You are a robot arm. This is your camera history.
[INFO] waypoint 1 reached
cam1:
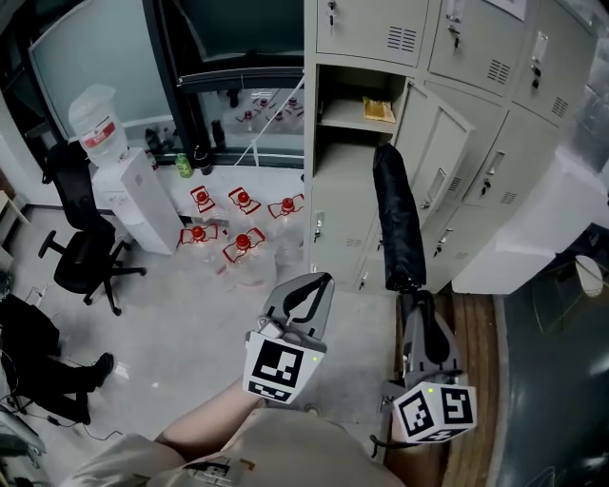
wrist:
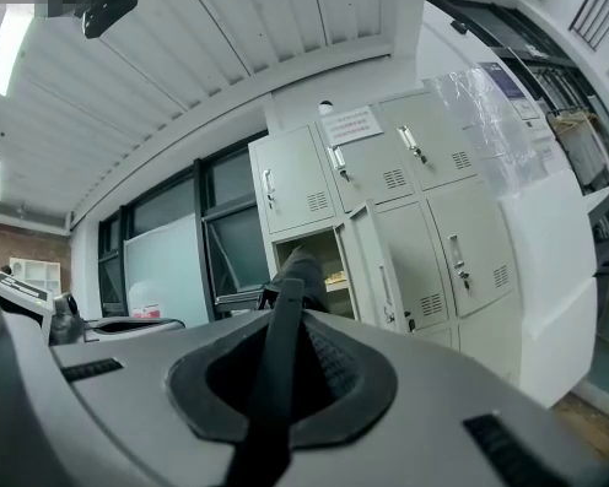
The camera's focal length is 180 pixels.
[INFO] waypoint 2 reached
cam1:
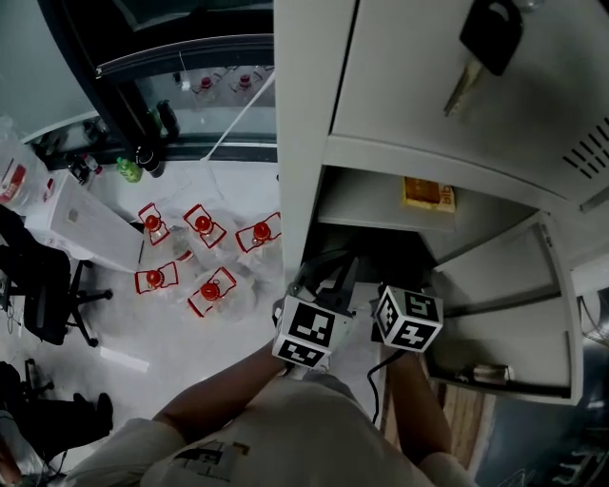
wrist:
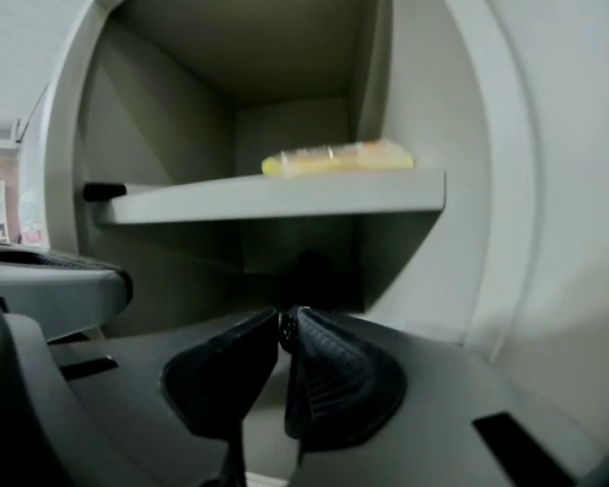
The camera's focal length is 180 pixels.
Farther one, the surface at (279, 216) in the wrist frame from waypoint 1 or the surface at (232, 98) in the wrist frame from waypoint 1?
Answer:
I'd go with the surface at (232, 98) in the wrist frame from waypoint 1.
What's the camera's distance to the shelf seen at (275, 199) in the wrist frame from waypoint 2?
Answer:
That's 0.10 metres.
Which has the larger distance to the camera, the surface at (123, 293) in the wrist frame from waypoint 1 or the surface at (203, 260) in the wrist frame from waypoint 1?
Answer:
The surface at (123, 293) in the wrist frame from waypoint 1 sits farther back.
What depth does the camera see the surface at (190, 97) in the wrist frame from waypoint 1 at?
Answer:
1.22 metres, roughly.
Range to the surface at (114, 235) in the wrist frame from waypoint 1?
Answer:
2.11 metres.
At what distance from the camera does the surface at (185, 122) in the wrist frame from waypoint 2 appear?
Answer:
It's about 0.23 metres away.
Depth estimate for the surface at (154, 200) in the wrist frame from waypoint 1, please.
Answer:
2.00 metres or so.
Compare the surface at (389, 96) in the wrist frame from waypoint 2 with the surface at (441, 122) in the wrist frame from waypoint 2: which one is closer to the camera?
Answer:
The surface at (441, 122) in the wrist frame from waypoint 2 sits closer.
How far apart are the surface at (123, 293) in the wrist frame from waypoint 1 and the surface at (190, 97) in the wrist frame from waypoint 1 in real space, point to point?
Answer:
approx 2.69 metres
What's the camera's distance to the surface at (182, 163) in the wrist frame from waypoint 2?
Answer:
Looks like 0.25 metres.
